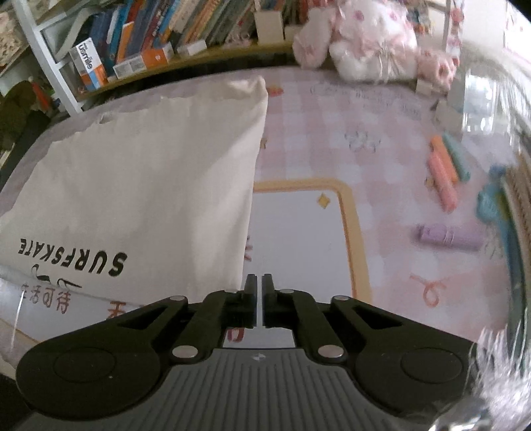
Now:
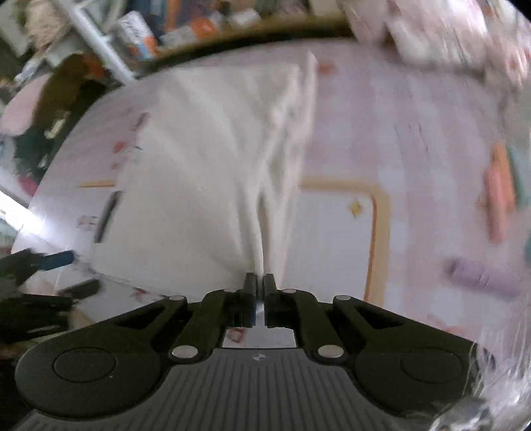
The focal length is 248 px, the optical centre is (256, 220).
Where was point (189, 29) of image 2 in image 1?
[140, 59]
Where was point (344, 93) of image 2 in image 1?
[294, 110]
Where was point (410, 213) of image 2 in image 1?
[371, 198]
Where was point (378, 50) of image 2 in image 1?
[320, 73]
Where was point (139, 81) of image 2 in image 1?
[86, 112]
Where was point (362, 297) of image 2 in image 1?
[348, 273]
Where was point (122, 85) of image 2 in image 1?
[68, 117]
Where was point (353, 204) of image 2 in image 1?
[319, 198]
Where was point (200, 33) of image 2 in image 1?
[150, 63]
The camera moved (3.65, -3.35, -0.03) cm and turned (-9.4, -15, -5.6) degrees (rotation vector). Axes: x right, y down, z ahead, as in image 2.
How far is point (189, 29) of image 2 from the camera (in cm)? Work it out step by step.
Same point in image 1: (140, 59)
Lens distortion: too large to triangulate
Depth ≈ 41.4 cm
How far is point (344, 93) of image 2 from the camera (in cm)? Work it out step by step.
Same point in image 1: (294, 110)
Lens distortion: too large to triangulate
Depth ≈ 25.8 cm
